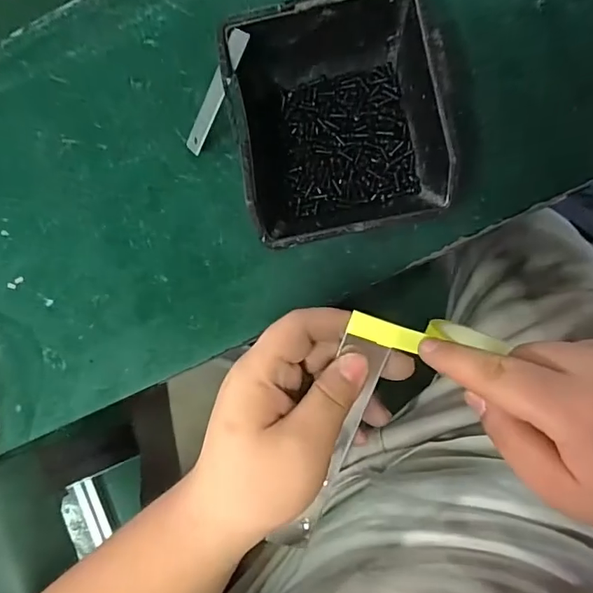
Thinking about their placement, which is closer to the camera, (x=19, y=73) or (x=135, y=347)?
(x=135, y=347)

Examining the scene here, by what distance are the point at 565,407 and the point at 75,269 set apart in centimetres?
31.4

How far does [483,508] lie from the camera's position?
12.45 inches

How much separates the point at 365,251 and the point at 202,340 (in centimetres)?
12.5

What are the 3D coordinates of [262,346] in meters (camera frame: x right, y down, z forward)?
(-0.017, 0.025, 0.240)

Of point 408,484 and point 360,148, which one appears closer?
point 360,148

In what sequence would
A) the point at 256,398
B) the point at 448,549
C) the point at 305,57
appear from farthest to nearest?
the point at 305,57 → the point at 448,549 → the point at 256,398

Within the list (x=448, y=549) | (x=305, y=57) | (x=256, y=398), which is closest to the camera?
(x=256, y=398)

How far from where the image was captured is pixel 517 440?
221 mm

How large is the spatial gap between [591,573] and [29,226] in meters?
0.42

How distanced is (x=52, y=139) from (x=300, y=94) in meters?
0.18

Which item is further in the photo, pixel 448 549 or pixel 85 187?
pixel 85 187

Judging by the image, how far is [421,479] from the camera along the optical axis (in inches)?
14.05

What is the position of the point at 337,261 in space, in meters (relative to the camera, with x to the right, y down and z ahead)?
(0.028, -0.023, 0.332)

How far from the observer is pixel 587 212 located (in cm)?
103.4

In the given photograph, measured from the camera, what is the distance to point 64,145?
1.190ft

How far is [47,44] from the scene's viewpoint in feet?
1.24

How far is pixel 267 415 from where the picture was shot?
23.3 cm

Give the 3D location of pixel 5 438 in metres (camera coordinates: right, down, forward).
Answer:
(-0.204, 0.100, 0.338)

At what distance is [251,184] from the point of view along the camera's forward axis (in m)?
0.28

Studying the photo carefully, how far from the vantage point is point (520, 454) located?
22.0 cm

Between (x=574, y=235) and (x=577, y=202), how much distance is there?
0.57 m

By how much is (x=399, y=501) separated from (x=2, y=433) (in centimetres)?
28.4
